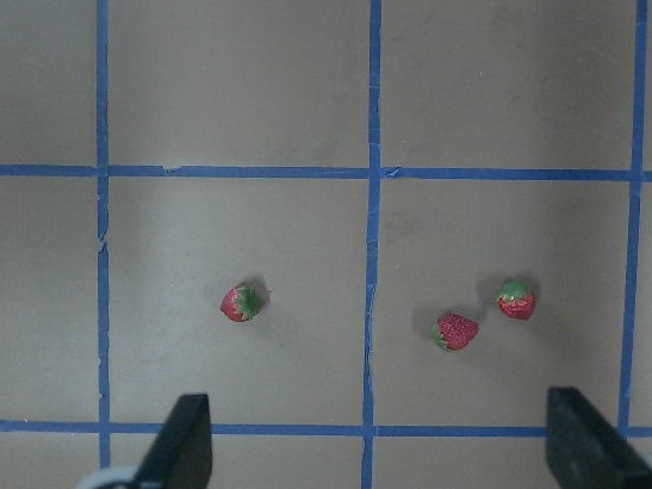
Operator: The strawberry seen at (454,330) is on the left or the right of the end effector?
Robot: right
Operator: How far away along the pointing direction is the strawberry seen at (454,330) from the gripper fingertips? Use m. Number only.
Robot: 0.311
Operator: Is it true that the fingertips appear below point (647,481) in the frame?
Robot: no
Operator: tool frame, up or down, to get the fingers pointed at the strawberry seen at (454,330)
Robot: down
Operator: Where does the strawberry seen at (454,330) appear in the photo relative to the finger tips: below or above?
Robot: above
